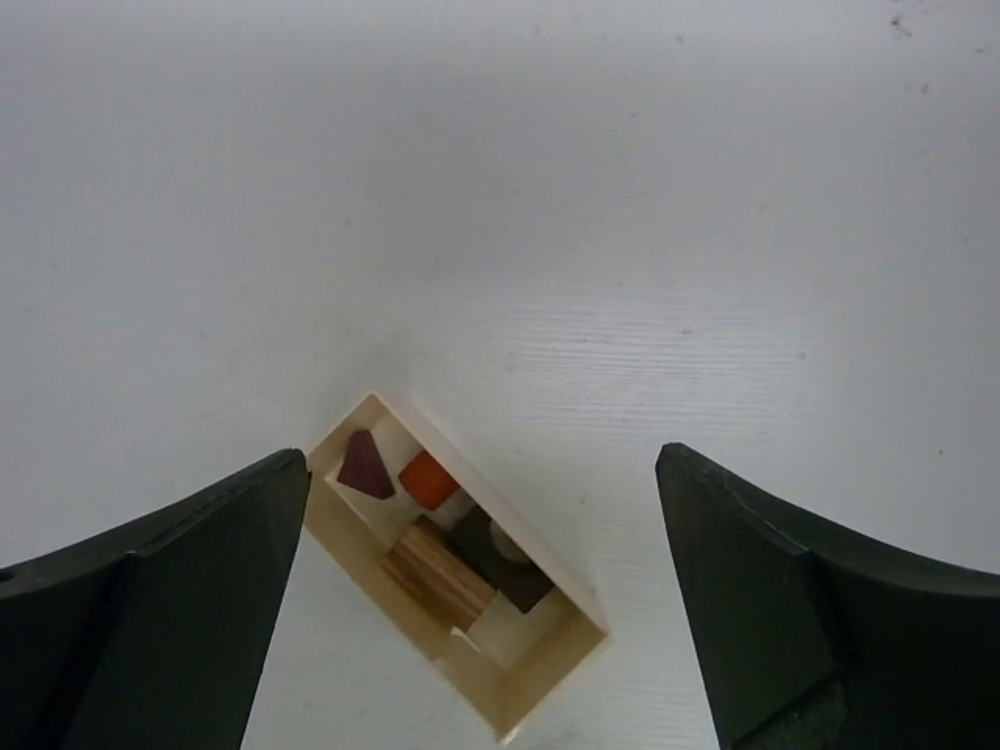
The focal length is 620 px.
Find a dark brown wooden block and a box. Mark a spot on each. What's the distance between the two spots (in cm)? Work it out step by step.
Dark brown wooden block: at (363, 472), depth: about 34.6 cm
Box: at (508, 663), depth: about 34.8 cm
Offset in the image plane: about 13.6 cm
Depth offset = 34.8 - 34.6 = 0.2 cm
Straight-line distance = sqrt(offset in the image plane^2 + depth offset^2) = sqrt(13.6^2 + 0.2^2) = 13.6 cm
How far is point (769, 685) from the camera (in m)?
0.087
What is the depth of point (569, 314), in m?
0.362
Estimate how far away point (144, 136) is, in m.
0.378
